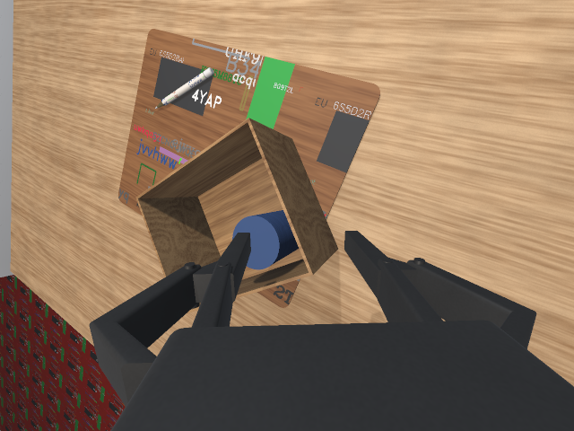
### Less than 0.43 m between the lens and the spot at pixel [561, 246]?
(1) No (2) Yes
(2)

### Less than 0.7 m between the lens and the bin at pixel [230, 194]?
(1) No (2) Yes
(2)

### Less than 0.6 m between the lens and the pen at pixel [186, 87]?
(1) Yes (2) No
(1)

### Less than 0.4 m between the lens and the cylinder at pixel [267, 238]?
(1) No (2) Yes
(2)

